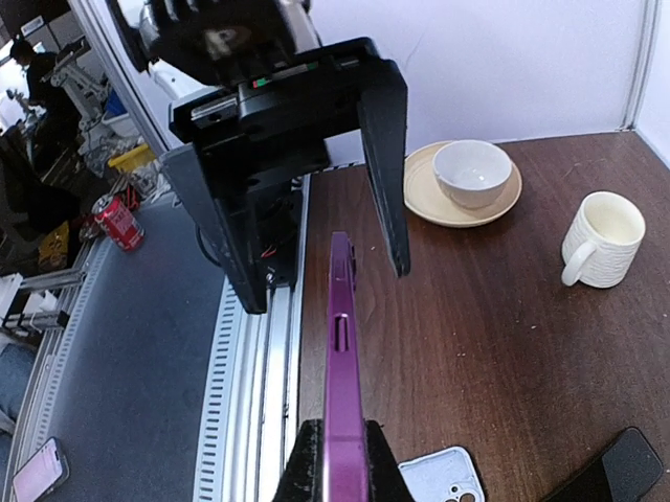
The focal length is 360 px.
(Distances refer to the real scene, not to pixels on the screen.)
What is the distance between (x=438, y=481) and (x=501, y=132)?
0.637m

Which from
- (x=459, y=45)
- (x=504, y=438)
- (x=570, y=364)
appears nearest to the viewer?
(x=504, y=438)

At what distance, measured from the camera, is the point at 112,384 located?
44.7 cm

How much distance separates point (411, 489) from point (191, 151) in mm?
352

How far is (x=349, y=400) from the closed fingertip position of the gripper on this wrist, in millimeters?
32

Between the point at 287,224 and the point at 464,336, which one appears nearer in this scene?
the point at 464,336

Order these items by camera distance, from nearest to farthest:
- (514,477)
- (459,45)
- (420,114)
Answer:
(514,477)
(459,45)
(420,114)

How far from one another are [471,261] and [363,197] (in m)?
0.214

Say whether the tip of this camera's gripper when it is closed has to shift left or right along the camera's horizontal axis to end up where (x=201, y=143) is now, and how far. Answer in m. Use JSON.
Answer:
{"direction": "left", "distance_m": 0.065}

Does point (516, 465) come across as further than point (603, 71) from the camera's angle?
No

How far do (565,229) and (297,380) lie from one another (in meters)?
0.425

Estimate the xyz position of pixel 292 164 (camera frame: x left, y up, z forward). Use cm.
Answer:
(2.5, 4.4, 18.3)

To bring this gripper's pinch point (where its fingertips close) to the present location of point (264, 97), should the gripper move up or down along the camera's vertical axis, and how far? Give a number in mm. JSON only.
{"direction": "up", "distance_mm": 117}

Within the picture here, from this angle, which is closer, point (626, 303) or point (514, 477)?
point (514, 477)

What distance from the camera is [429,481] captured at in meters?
0.296

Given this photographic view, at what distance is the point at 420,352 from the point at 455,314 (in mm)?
66

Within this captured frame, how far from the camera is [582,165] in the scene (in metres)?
0.517

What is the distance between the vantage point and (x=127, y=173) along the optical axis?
2.682ft

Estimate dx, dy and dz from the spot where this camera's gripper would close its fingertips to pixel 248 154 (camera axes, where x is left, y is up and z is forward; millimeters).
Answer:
(48, 102, 78)

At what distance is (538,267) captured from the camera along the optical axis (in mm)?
423

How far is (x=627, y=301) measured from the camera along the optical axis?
1.161 ft

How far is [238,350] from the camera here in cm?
44.6

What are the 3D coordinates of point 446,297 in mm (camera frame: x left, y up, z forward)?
(-134, -61, 431)

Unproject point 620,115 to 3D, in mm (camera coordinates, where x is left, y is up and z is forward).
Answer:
(-634, 302, 590)

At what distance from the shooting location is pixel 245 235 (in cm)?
16.5

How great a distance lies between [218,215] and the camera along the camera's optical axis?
14.0 cm

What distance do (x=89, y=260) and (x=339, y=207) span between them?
0.579 metres
